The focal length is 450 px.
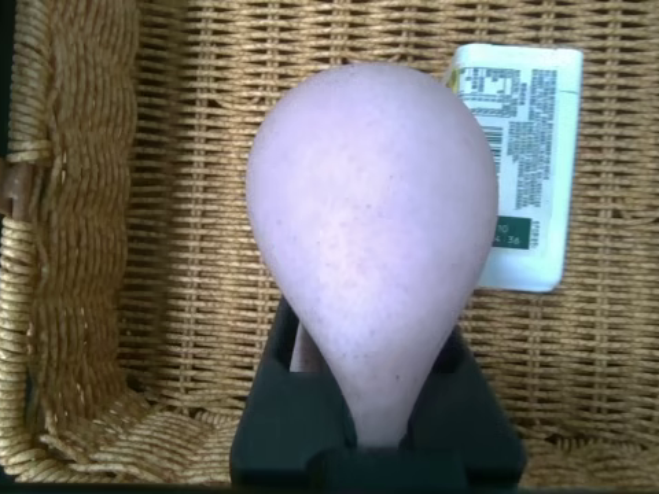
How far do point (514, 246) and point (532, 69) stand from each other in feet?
0.192

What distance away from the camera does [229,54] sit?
0.195 m

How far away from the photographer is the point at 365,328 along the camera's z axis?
0.075 m

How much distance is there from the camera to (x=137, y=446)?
152 millimetres

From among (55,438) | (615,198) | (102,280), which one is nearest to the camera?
(55,438)

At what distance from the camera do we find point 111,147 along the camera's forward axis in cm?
17.3

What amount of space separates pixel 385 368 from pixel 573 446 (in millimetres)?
157

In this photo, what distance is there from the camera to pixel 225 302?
19.4 centimetres

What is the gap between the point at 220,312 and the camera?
0.636 ft

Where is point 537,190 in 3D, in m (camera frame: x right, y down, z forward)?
(0.068, -0.019, 0.147)

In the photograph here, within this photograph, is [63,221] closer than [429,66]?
Yes

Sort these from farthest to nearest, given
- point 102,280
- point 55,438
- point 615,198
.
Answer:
point 615,198, point 102,280, point 55,438

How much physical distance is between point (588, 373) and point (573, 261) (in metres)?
0.048

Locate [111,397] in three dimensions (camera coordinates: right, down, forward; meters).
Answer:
(-0.086, 0.060, 0.173)

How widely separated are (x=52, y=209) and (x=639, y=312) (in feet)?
0.752

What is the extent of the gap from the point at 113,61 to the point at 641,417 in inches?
10.30

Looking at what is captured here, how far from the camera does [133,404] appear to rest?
180mm

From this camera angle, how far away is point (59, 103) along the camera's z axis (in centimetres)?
14.2

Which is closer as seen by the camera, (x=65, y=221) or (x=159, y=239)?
(x=65, y=221)

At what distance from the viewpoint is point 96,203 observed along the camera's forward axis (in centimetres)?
16.5

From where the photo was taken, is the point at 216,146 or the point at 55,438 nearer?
the point at 55,438

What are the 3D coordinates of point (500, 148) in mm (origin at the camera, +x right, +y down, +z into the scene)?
(56, -32, 148)

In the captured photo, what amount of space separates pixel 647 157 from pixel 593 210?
0.032m
